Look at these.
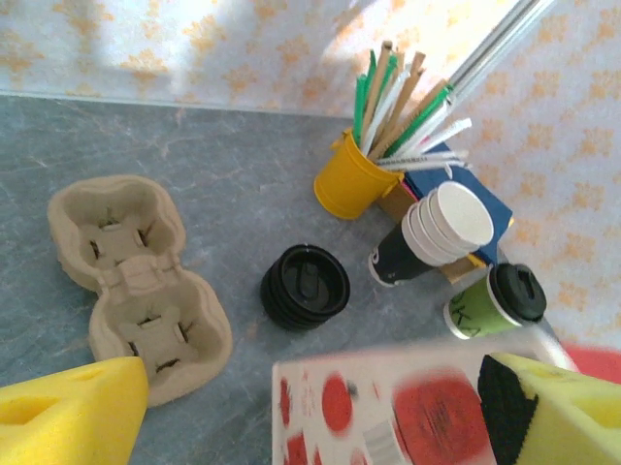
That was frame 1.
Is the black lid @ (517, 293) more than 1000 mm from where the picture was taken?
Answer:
no
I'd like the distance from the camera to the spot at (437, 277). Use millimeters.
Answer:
618
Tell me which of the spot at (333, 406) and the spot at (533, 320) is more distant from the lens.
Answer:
spot at (533, 320)
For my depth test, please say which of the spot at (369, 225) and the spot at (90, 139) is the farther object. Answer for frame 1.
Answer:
spot at (369, 225)
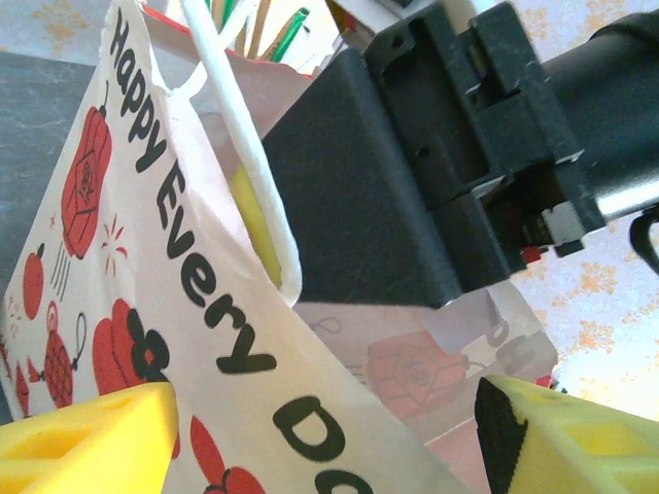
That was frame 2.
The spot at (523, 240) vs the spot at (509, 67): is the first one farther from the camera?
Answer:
yes
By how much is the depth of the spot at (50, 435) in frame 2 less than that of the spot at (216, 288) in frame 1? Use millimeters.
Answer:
364
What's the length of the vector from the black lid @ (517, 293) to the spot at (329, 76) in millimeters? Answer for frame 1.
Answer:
463
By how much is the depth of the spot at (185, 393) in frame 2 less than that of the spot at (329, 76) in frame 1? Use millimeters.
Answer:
568
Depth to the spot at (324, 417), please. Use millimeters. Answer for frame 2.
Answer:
82
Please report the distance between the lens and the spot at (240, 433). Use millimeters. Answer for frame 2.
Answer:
94
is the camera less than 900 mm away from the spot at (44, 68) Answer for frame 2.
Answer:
yes
